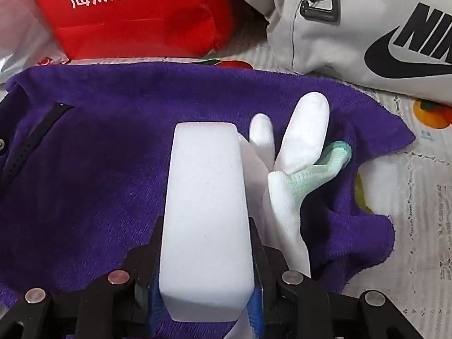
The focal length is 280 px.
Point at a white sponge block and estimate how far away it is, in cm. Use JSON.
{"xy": [205, 253], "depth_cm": 8.4}
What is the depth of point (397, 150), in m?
0.172
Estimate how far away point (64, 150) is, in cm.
22.7
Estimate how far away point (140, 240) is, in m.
0.169
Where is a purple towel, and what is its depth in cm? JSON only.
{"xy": [86, 198], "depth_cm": 19.4}
